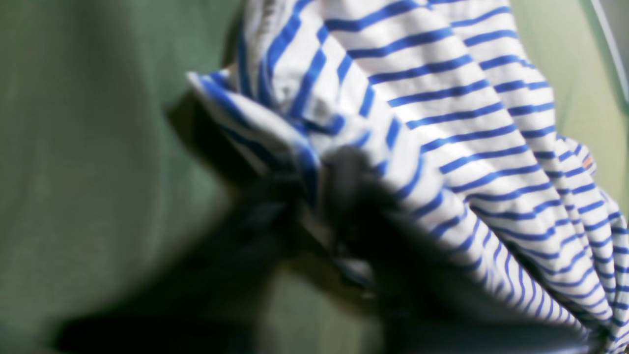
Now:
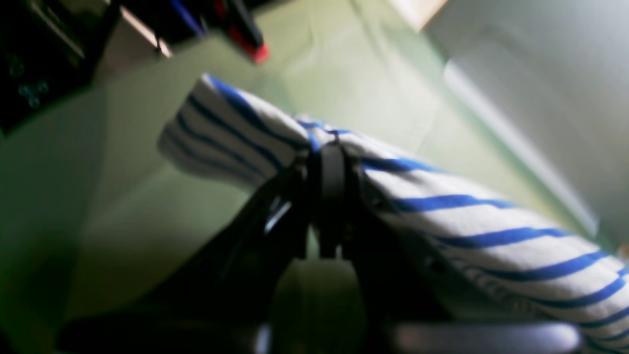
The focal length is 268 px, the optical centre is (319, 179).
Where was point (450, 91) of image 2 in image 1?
out of view
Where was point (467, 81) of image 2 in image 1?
out of view
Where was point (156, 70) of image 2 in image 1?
out of view
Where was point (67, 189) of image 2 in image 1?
out of view
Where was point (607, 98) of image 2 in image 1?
out of view
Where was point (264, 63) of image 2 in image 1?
out of view
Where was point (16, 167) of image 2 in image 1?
out of view
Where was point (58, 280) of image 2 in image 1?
out of view
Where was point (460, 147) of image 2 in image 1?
out of view
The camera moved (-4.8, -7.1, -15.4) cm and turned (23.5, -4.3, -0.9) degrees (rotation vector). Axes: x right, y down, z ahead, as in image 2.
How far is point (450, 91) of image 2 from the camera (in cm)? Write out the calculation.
In image 1: out of view, so can't triangulate
Depth by eye ≈ 52.7 cm
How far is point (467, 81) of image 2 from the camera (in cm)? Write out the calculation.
In image 1: out of view, so can't triangulate
Depth by eye ≈ 57.5 cm
